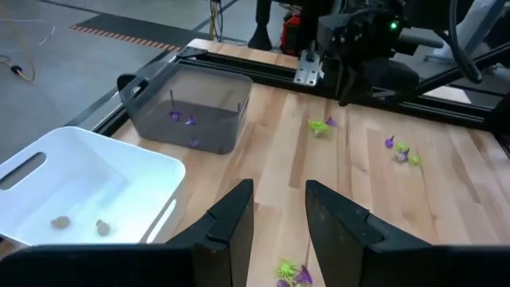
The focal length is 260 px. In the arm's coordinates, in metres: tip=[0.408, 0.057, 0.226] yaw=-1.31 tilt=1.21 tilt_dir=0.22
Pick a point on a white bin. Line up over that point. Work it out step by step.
White bin: pixel (119, 172)
Going straight down, the gripper lands: below the image
Gap right in the image ≈ -0.189 m
Gap up in the image ≈ 0.182 m
Image right, in the arm's axes = (cos(yaw), sin(yaw)) = (cos(-1.31), sin(-1.31)) = (0.258, -0.966)
Image up, in the arm's axes = (-sin(yaw), cos(yaw)) = (0.966, 0.258)
Move = gap right · image right + gap up · image up = -0.189 · (0.258, -0.966) + 0.182 · (0.966, 0.258) = (0.127, 0.230) m
Target = tip + move = (0.408, 0.057) + (0.127, 0.230) = (0.535, 0.287) m
Distance to move = √(0.127² + 0.230²) = 0.263 m
Lined up to begin with (within 0.02 m)? 0.263 ≥ 0.02, so no
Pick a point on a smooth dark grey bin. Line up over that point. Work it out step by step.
Smooth dark grey bin: pixel (209, 95)
Going straight down, the gripper lands: below the image
Gap right in the image ≈ -0.091 m
Gap up in the image ≈ 0.391 m
Image right, in the arm's axes = (cos(yaw), sin(yaw)) = (cos(-1.31), sin(-1.31)) = (0.258, -0.966)
Image up, in the arm's axes = (-sin(yaw), cos(yaw)) = (0.966, 0.258)
Move = gap right · image right + gap up · image up = -0.091 · (0.258, -0.966) + 0.391 · (0.966, 0.258) = (0.354, 0.189) m
Target = tip + move = (0.408, 0.057) + (0.354, 0.189) = (0.762, 0.246) m
Distance to move = √(0.354² + 0.189²) = 0.401 m
Lined up to begin with (within 0.02 m)? 0.401 ≥ 0.02, so no
